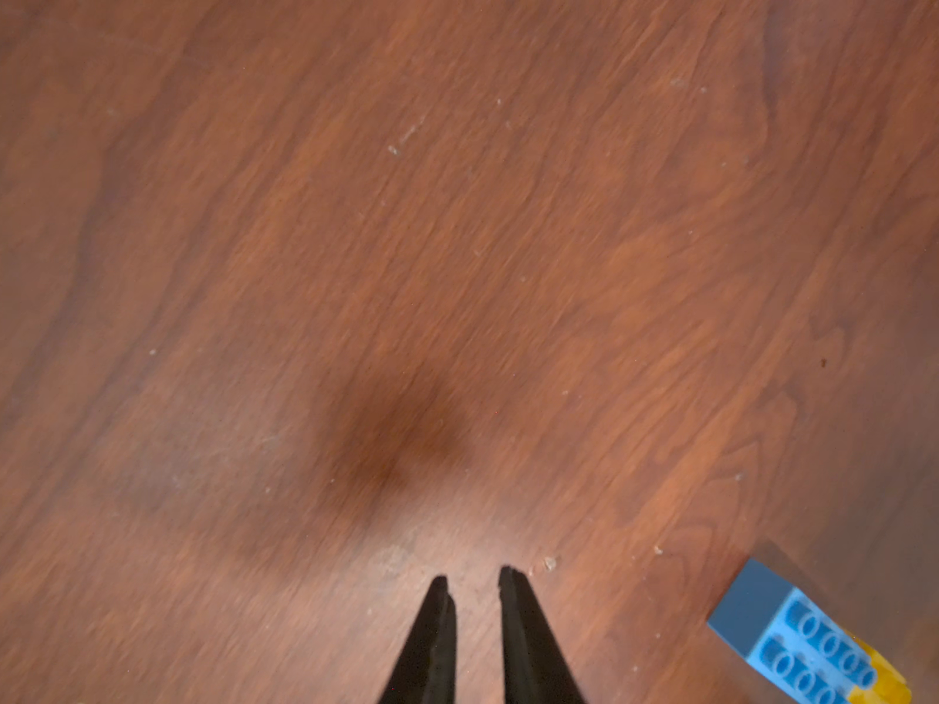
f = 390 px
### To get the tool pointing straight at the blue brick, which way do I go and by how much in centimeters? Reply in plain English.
10.3 centimeters to the right and 5.8 centimeters down, then it's aligned.

